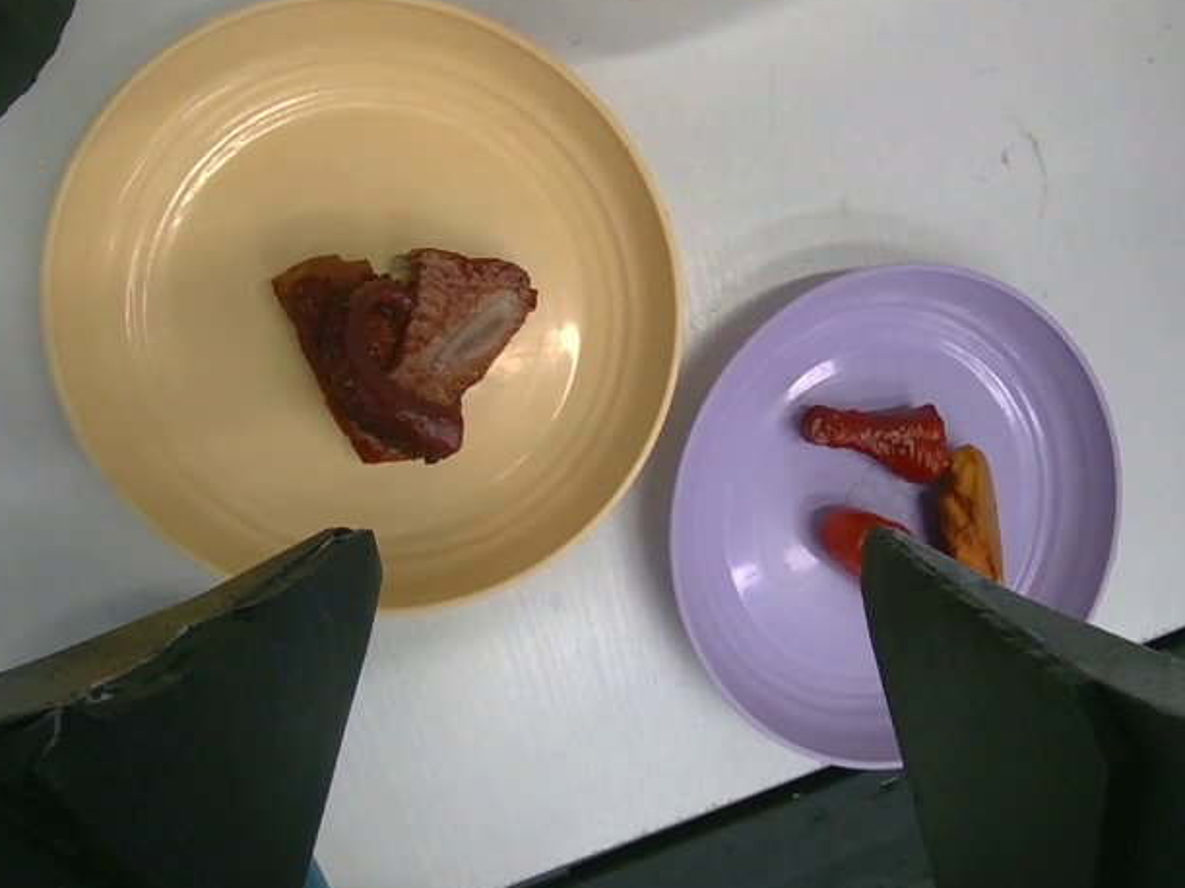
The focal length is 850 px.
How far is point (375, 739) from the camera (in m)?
0.31
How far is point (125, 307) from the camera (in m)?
0.26
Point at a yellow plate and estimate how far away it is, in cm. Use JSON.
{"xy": [353, 125], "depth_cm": 28.2}
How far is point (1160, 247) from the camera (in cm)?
37.4
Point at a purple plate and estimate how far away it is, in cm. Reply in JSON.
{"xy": [906, 334], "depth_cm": 33.9}
